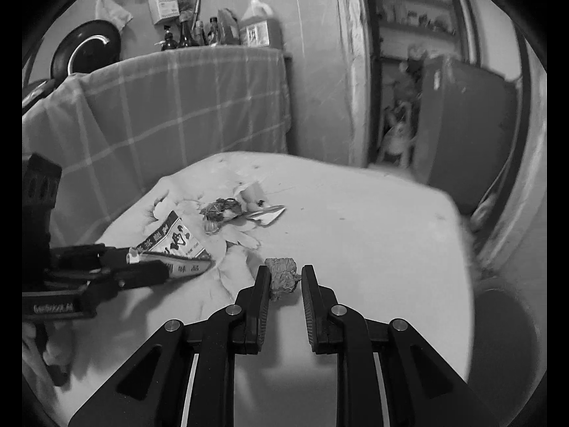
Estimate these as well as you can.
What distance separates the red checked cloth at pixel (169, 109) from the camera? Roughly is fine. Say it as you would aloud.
Twenty-eight centimetres

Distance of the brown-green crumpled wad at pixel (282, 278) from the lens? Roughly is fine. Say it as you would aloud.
Twelve centimetres

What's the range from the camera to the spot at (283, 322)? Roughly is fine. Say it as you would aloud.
Twelve centimetres

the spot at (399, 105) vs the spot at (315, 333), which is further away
The spot at (399, 105)

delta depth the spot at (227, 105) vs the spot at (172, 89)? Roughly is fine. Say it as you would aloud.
Thirteen centimetres

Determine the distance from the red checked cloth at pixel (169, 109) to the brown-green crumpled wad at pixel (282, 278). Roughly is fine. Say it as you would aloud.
Thirty-four centimetres

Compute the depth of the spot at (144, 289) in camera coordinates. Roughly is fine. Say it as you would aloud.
Fourteen centimetres

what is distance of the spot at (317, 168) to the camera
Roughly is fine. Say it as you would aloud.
Thirty centimetres

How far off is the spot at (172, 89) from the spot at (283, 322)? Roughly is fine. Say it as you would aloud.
Thirty-eight centimetres

